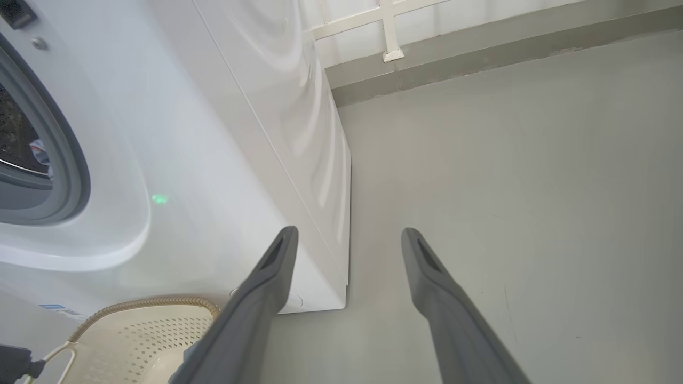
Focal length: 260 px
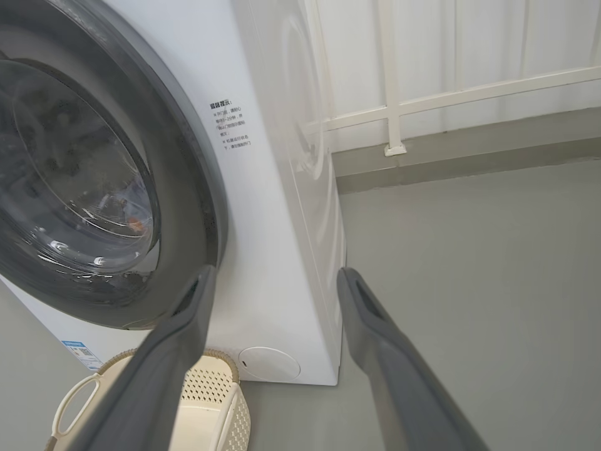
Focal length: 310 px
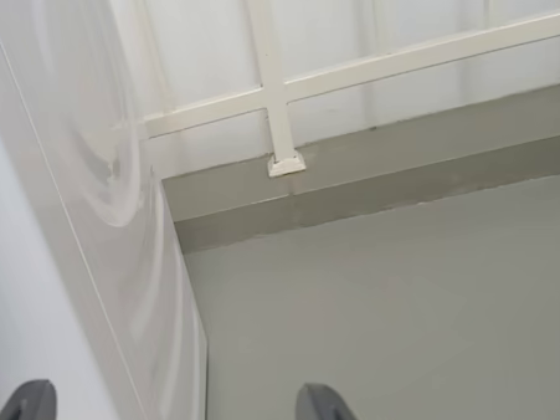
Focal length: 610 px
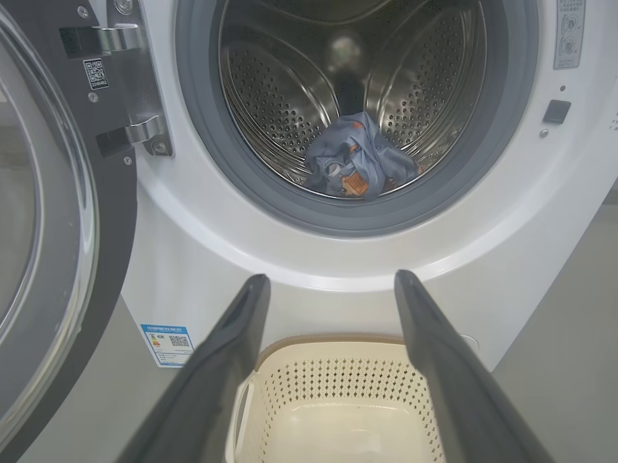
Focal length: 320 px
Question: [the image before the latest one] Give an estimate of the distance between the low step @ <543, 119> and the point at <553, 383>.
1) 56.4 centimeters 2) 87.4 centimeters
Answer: 1) 56.4 centimeters

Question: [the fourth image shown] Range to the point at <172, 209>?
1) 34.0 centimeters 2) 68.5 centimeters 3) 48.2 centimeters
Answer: 1) 34.0 centimeters

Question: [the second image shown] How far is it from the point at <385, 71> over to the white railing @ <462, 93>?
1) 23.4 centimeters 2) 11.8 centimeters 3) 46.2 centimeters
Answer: 1) 23.4 centimeters

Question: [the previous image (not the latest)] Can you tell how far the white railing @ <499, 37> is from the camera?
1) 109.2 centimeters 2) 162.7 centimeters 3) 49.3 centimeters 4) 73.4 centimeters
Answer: 1) 109.2 centimeters

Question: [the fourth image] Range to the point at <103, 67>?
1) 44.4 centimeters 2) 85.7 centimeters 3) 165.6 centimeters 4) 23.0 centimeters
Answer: 4) 23.0 centimeters

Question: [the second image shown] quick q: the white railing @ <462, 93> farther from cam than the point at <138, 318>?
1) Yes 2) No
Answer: 1) Yes

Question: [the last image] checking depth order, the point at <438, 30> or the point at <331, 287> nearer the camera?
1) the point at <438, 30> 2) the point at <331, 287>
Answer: 2) the point at <331, 287>

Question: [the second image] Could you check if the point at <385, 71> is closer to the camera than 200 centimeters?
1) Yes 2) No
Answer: 1) Yes

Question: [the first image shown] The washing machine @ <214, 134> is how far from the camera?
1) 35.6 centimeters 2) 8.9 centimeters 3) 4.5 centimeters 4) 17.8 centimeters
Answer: 4) 17.8 centimeters

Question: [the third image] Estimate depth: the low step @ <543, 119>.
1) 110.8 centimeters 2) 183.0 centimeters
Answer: 1) 110.8 centimeters

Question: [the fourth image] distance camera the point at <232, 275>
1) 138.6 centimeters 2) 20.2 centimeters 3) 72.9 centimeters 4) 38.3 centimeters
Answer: 4) 38.3 centimeters

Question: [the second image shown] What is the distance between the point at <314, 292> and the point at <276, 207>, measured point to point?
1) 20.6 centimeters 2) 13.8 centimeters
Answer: 2) 13.8 centimeters

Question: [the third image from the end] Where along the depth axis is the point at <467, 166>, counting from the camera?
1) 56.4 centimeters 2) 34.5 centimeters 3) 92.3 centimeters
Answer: 3) 92.3 centimeters

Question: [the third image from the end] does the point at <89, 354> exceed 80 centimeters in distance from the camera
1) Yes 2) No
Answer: 2) No

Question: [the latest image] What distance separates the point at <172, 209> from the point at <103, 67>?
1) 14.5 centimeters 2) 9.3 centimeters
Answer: 1) 14.5 centimeters

